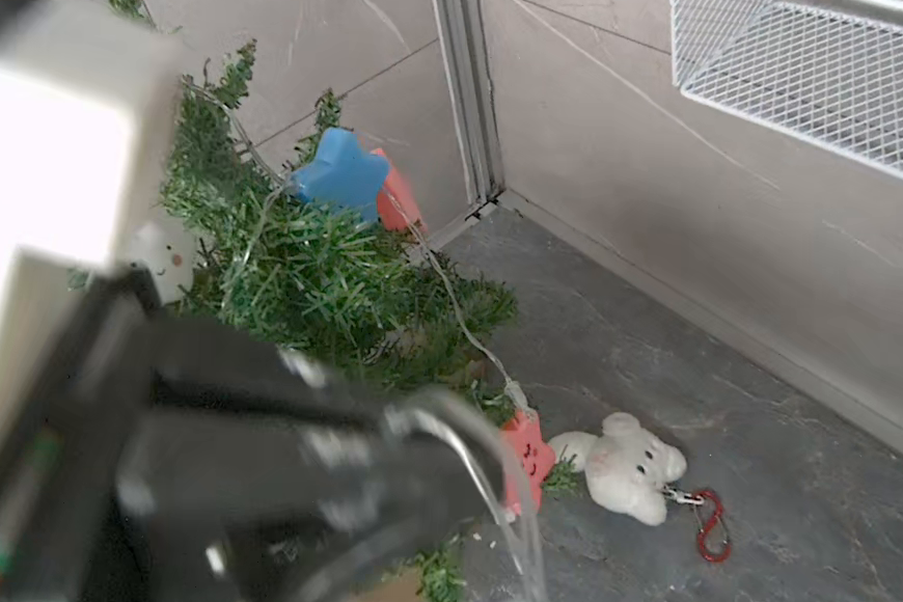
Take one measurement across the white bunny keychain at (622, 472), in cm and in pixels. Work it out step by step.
Real span ~ 7.0 cm
Edge pixels: (592, 500), (661, 438)
Span in pixels = sqrt((661 - 592)**2 + (500 - 438)**2) = 93 px
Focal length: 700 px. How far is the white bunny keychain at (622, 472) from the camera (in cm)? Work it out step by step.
Depth = focal length * real span / span in pixels = 700 * 7.0 / 93 = 52.7 cm
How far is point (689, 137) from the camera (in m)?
0.580
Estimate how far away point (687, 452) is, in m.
0.560
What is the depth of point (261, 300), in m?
0.314
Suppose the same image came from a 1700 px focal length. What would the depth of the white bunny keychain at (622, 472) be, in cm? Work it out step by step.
Depth = focal length * real span / span in pixels = 1700 * 7.0 / 93 = 128.0 cm
